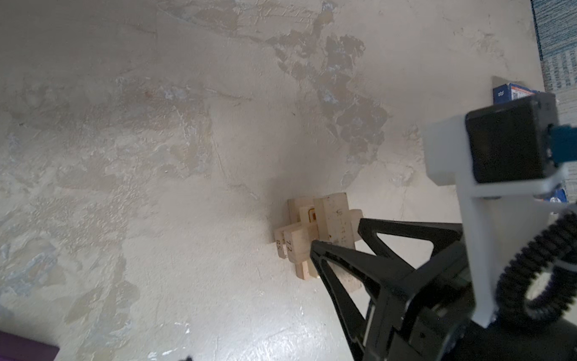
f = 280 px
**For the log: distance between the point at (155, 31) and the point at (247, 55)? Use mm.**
84

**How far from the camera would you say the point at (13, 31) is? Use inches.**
7.9

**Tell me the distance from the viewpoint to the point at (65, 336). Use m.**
0.198

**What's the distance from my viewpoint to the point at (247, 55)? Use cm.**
28.3

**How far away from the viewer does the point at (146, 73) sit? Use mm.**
239

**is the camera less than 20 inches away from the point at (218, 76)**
Yes

